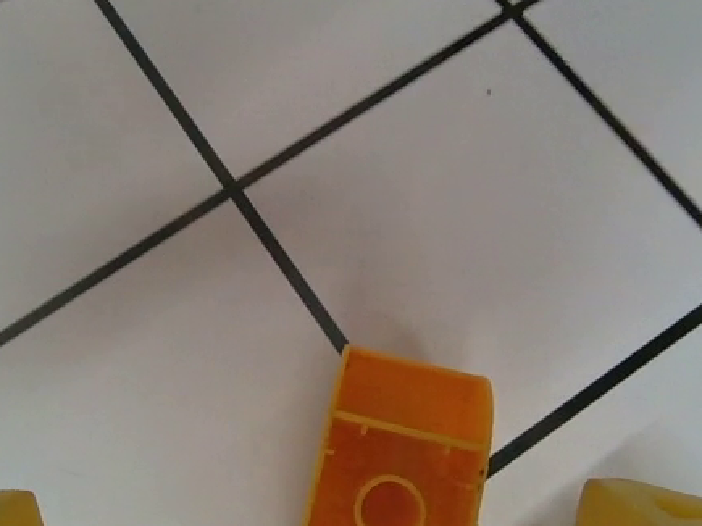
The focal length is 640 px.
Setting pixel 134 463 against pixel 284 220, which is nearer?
pixel 134 463

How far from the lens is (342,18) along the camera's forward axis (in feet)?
0.647

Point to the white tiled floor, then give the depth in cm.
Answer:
(100, 134), 18.4 cm

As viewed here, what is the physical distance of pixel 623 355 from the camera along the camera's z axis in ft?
0.560

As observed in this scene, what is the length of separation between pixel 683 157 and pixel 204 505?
0.161m

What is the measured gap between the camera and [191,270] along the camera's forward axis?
0.173 metres

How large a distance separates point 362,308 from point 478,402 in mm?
51

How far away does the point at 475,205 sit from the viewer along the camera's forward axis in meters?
0.181

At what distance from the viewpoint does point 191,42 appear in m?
0.193

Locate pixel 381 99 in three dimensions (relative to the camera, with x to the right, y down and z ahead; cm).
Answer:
(0.9, -4.8, 19.0)

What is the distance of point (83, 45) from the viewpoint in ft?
0.630

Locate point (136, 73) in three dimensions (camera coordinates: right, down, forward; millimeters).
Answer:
(-65, -57, 190)

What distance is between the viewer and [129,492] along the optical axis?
0.156 meters

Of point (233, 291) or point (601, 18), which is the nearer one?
point (233, 291)

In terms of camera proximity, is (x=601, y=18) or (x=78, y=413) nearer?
(x=78, y=413)

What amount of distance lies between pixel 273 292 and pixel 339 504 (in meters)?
0.068

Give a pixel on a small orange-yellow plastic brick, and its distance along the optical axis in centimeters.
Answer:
[389, 512], 11.9 centimeters

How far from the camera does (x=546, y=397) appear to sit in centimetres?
16.7
